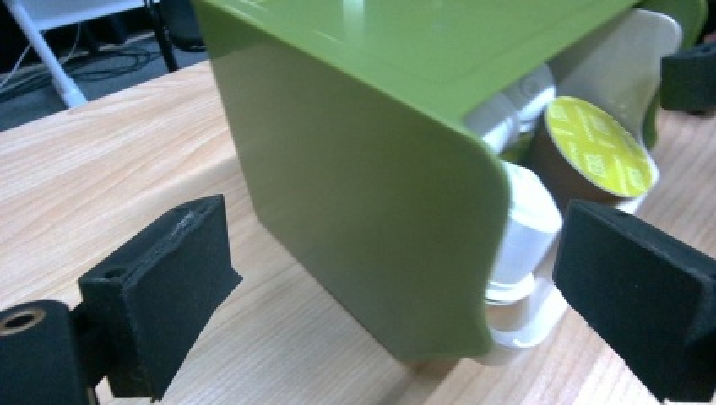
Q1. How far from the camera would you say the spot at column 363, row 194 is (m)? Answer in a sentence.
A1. The spot at column 363, row 194 lies at roughly 0.114 meters from the camera.

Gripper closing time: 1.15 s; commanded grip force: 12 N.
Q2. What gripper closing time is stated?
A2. The stated gripper closing time is 1.15 s.

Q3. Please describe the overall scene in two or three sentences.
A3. A green container with an open side rests on a light wood-grain surface, and several white items and a brown item with a yellow patterned top are visible inside it. Black gripper parts appear at the left and right edges of the view. In the background, there is a dark floor with cables and a pale support leg.

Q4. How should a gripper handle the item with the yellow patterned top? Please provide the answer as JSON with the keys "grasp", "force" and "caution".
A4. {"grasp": "hold the brown sides", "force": "gentle", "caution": "avoid pressing on the yellow top or striking the neighbouring white items"}

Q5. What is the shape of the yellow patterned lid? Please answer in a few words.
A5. Round and flat.

